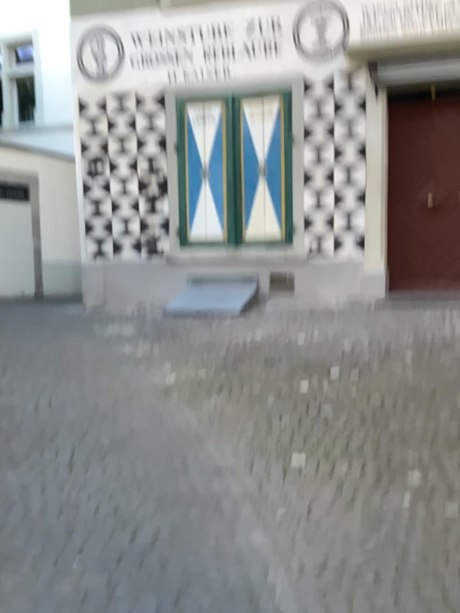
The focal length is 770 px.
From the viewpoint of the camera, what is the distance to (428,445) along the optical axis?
157 inches

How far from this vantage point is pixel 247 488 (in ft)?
11.6

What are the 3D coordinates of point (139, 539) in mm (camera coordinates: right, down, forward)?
(-355, 911, 2966)

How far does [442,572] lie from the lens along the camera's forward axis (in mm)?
2664

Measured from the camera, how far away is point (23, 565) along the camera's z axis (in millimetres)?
2709

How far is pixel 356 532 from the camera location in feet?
9.92

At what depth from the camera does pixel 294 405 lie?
489cm

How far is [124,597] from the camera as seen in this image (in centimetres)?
252

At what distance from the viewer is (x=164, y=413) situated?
482 cm

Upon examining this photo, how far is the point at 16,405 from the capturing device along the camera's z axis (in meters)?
4.87
